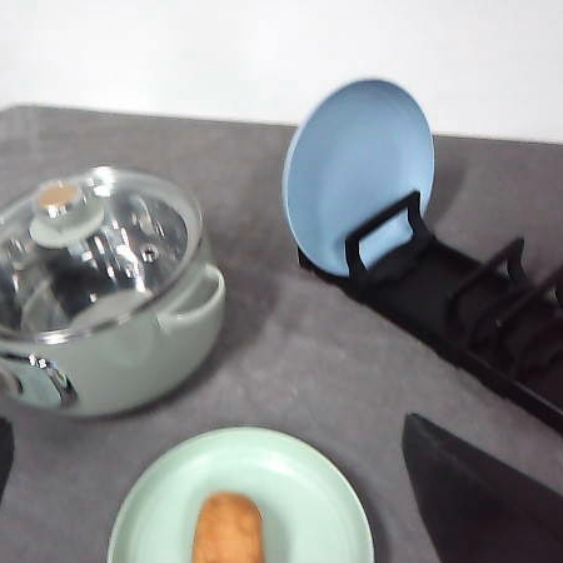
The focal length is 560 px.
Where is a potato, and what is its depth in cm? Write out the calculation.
Pixel: (229, 546)
Opposite edges: (193, 546), (263, 546)
Span in the image = 263 - 193 = 70 px
Actual span: about 5.1 cm
Distance = focal length * actual span / span in the image = 560 * 5.1 / 70 = 40.8 cm
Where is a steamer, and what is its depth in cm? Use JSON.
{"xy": [99, 294], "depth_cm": 64.1}
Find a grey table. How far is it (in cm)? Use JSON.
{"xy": [298, 363], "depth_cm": 56.4}
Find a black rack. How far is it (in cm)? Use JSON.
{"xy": [473, 314], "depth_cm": 54.7}
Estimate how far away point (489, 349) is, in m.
0.504
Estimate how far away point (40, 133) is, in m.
1.012
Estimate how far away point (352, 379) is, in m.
0.540
